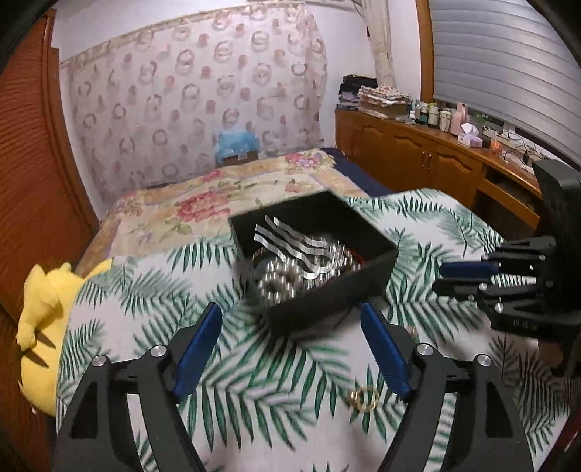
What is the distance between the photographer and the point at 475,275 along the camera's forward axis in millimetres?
153

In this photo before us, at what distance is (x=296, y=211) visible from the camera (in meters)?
0.27

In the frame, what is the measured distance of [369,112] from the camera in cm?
158.7

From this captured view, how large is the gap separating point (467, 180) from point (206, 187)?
144.7 centimetres

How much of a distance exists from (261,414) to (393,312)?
15.3cm

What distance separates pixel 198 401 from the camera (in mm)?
139

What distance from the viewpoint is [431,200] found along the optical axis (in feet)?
1.18

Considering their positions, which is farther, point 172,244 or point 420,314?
point 172,244

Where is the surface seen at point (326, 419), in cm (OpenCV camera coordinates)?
(2.7, 13.7, 12.8)

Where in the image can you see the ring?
(363, 399)

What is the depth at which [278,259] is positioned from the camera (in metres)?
0.23

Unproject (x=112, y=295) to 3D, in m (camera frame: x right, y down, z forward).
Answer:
(-0.240, 0.077, 0.229)

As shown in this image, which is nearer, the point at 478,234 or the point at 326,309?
the point at 326,309

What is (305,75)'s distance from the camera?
1.67m

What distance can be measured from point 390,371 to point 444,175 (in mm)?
1418

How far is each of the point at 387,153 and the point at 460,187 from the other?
2.198 ft

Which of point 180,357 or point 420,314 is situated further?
point 420,314

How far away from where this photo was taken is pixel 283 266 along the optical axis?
213 mm
